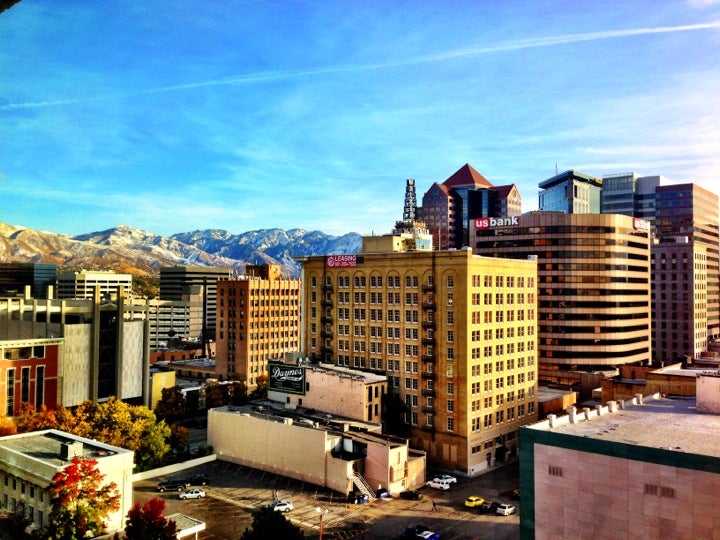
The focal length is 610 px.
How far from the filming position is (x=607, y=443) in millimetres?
46875

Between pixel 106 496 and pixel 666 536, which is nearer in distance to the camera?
pixel 666 536

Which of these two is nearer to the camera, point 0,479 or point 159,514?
point 159,514

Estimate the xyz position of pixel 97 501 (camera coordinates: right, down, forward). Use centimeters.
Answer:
(-2400, 2117, 5588)

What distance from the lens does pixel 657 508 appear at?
44406mm

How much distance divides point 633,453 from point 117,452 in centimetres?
4873

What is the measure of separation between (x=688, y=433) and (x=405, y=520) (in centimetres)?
3129

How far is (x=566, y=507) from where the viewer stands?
4784 cm

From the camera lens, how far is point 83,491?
2165 inches

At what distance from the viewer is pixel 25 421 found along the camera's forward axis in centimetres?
7988

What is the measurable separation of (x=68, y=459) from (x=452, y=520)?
41.2m

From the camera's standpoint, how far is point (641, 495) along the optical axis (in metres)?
45.2

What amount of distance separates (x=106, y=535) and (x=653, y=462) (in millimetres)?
48269

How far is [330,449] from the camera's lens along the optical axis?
7906 centimetres

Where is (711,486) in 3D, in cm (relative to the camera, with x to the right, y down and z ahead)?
(2448, 1508, 4256)

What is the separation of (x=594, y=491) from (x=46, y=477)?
48.7m

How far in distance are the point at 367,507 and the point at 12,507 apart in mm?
37992

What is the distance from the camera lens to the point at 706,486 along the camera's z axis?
42750mm

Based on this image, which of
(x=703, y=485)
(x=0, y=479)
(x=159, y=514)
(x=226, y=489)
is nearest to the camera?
(x=703, y=485)

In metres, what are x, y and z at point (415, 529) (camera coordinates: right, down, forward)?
(5.78, 27.03, 63.66)

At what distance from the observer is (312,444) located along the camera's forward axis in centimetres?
7988

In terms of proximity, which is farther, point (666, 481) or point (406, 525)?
point (406, 525)

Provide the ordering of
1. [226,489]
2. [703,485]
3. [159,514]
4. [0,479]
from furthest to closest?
[226,489] → [0,479] → [159,514] → [703,485]
